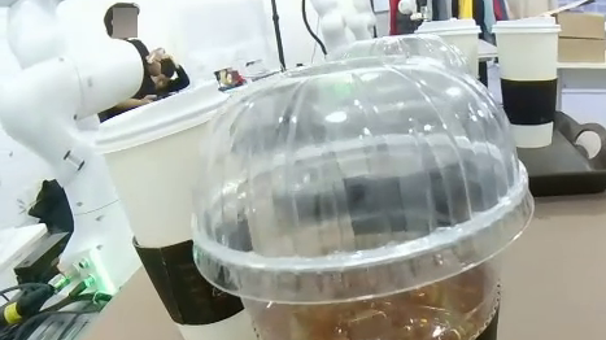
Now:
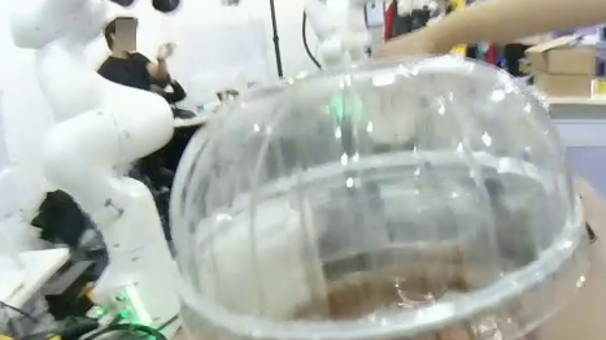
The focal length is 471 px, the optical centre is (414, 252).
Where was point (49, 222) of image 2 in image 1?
[47, 211]
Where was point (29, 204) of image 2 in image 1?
[27, 195]
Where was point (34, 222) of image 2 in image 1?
[31, 212]
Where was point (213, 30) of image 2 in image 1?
[210, 10]
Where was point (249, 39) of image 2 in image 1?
[248, 19]
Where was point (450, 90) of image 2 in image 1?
moved
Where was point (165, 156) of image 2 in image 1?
hidden
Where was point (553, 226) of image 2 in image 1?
moved
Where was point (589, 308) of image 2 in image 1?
out of view
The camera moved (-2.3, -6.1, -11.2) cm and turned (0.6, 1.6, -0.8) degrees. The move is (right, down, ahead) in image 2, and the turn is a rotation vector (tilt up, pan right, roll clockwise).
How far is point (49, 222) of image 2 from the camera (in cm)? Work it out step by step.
Match in image 1: (47, 211)
Lens distortion: too large to triangulate
Depth ~ 212.2 cm
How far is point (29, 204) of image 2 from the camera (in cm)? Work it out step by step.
Match in image 1: (27, 195)
Lens distortion: too large to triangulate
Depth ~ 217.8 cm
